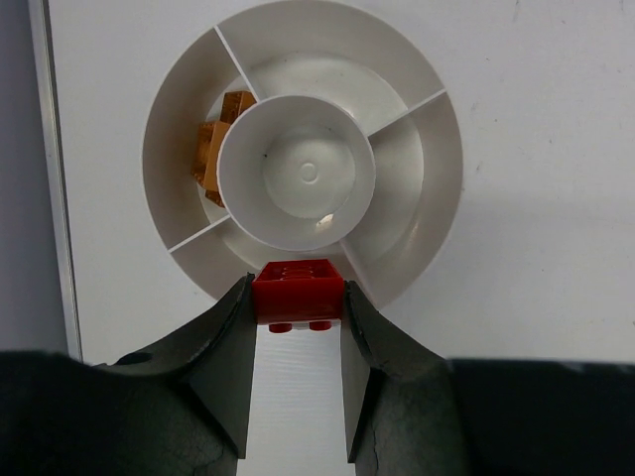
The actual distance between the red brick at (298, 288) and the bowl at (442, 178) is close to 10 cm.
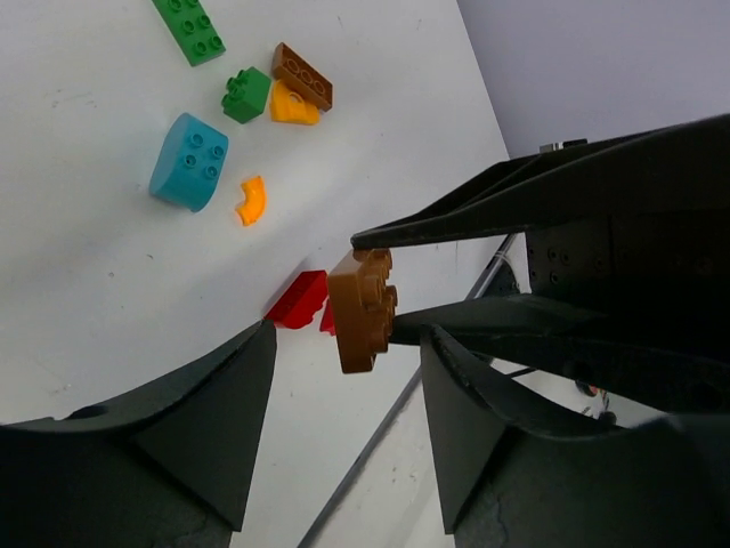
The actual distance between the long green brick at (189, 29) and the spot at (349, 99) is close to 18 cm.
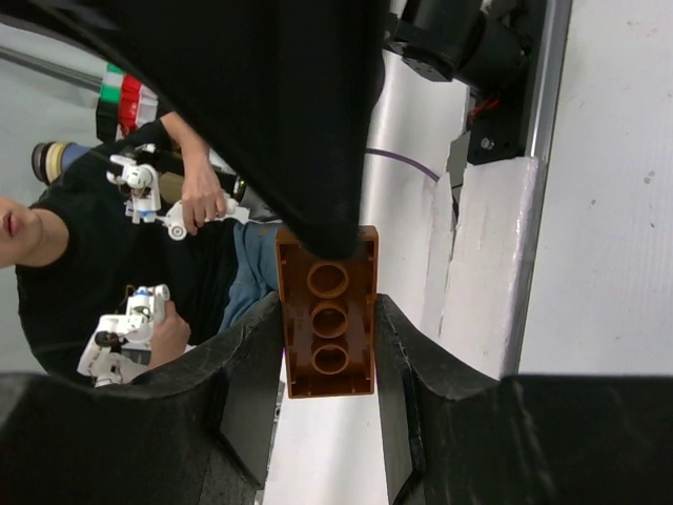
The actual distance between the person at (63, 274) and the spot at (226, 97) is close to 97 cm.
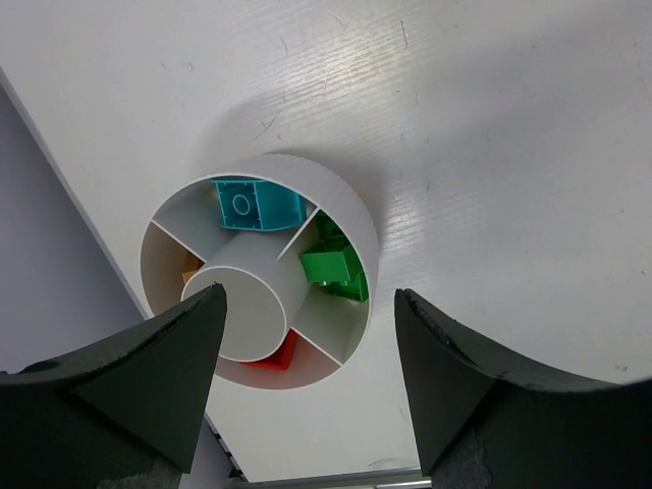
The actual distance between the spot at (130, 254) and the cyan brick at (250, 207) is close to 18 cm.
